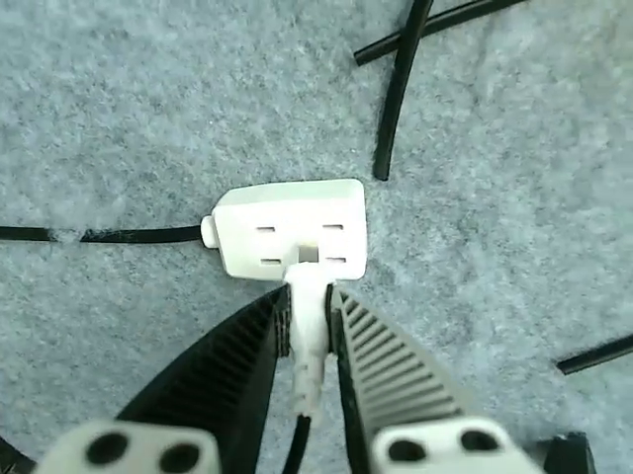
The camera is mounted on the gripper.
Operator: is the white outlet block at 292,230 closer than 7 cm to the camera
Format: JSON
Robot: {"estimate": false}
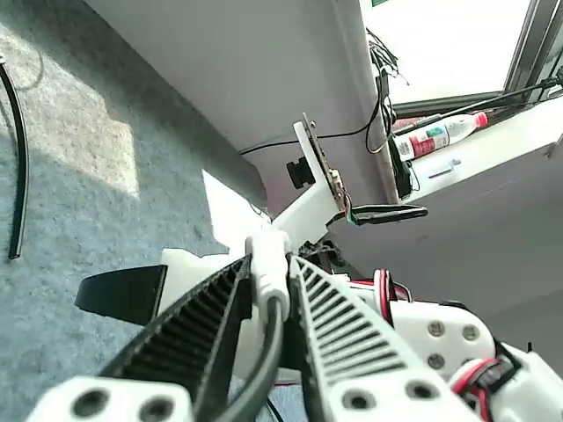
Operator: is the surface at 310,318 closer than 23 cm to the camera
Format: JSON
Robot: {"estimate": true}
